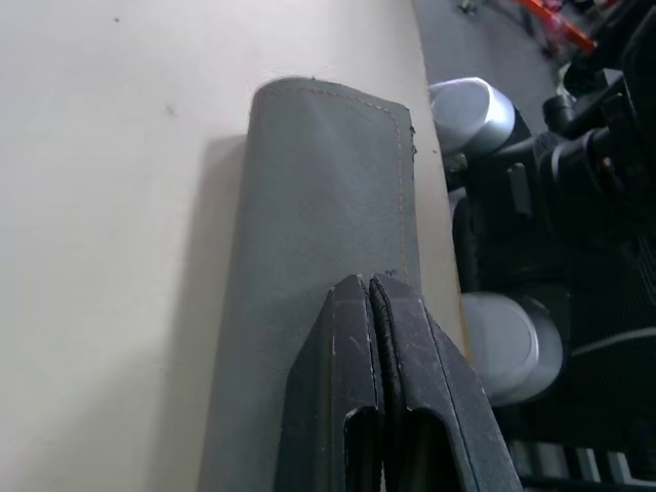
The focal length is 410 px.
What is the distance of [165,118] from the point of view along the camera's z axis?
0.143 meters

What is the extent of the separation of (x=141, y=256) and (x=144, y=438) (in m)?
0.052

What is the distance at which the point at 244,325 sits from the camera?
3.86 inches

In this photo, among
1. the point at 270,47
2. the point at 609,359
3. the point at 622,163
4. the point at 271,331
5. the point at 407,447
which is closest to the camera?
the point at 407,447

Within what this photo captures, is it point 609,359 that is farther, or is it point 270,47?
point 609,359

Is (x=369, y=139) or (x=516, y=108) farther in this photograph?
(x=516, y=108)

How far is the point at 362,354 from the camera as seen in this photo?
0.066 meters

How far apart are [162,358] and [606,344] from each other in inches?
14.78

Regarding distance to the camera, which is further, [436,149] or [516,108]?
[516,108]

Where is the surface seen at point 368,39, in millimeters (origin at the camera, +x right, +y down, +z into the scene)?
(21, -109, 203)

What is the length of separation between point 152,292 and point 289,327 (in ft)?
0.161

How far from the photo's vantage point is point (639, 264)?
1.048 ft

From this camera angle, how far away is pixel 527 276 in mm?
314

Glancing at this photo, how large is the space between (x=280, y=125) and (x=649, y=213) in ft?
0.858

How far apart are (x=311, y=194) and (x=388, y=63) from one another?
125mm

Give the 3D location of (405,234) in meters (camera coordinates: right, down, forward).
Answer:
(0.023, -0.005, 0.120)

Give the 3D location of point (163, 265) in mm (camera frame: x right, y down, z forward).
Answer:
(-51, 4, 125)

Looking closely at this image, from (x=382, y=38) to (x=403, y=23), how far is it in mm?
23

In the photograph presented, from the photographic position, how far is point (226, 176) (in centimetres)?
14.4

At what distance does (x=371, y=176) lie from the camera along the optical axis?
122 millimetres

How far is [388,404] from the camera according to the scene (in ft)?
0.203

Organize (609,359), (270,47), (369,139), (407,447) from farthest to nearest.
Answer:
(609,359)
(270,47)
(369,139)
(407,447)

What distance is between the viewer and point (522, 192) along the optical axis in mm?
310
